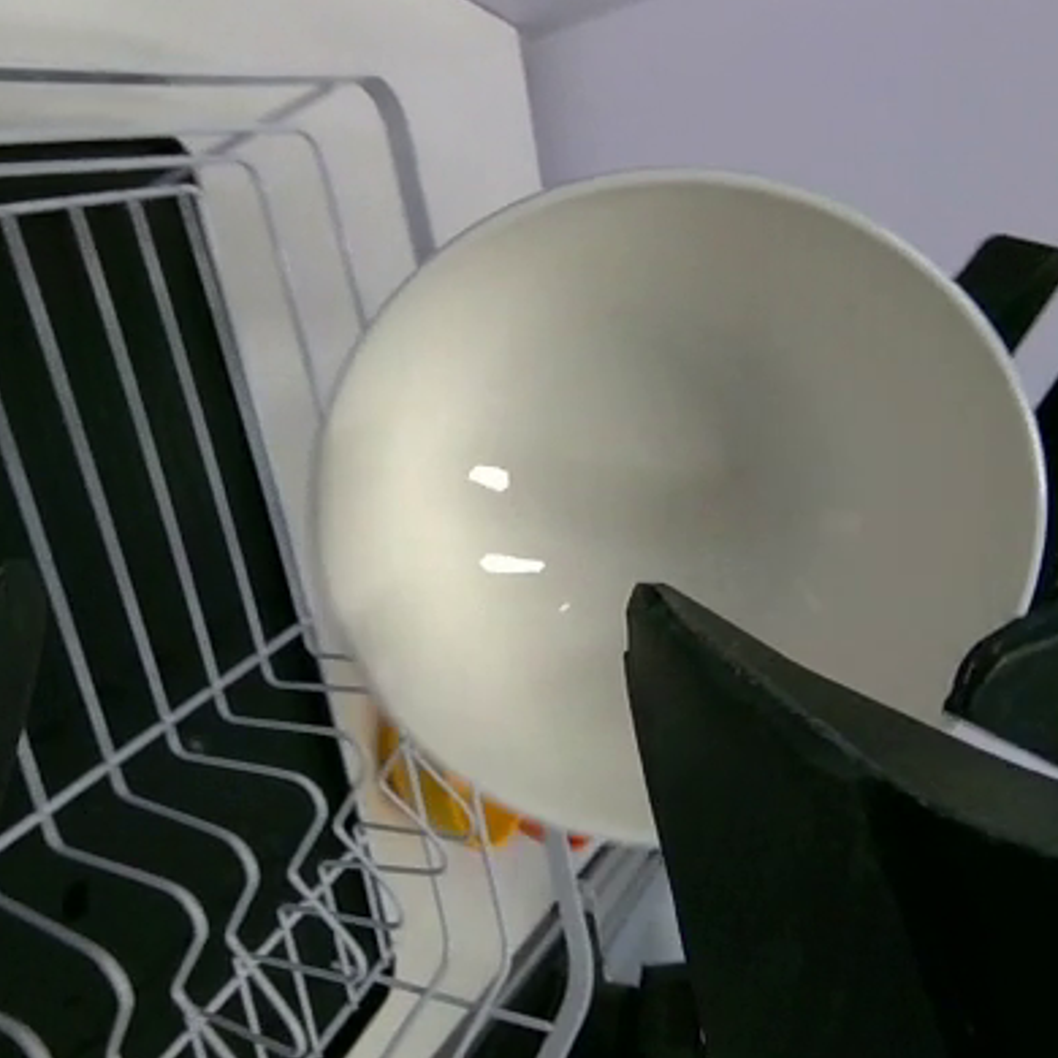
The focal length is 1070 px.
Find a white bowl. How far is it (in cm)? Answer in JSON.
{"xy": [698, 383], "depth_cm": 18.9}
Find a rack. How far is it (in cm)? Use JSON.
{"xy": [367, 948], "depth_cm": 49.6}
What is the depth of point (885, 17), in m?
0.819
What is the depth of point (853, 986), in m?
0.078
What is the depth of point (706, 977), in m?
0.112
